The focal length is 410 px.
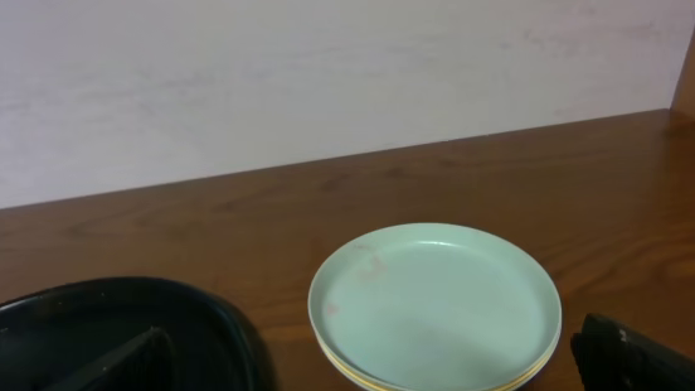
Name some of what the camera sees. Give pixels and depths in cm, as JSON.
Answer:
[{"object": "pale wall", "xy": [344, 68], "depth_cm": 56.4}, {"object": "plates", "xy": [433, 310], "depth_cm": 32.4}]

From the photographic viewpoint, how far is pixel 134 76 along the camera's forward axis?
547mm

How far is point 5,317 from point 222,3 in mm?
403

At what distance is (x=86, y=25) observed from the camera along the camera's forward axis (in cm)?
51.5

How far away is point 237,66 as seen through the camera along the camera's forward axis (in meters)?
0.55

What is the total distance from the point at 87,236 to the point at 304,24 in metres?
0.38

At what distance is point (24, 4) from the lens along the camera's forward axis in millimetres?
501

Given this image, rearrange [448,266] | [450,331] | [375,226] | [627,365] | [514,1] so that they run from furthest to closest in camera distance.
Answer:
1. [514,1]
2. [375,226]
3. [448,266]
4. [450,331]
5. [627,365]

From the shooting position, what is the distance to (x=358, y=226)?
454 millimetres

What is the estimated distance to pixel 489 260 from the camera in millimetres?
359

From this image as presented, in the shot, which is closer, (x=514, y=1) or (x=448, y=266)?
(x=448, y=266)

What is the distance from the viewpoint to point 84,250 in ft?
1.59

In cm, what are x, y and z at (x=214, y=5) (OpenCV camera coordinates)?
(-16.4, -23.4, 51.5)

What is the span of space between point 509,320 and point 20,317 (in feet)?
1.38

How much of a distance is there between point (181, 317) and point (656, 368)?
35.2 cm

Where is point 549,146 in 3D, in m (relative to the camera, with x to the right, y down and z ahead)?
(0.286, -0.068, 0.566)

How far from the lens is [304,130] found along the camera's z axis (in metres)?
0.60

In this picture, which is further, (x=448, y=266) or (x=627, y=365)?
(x=448, y=266)
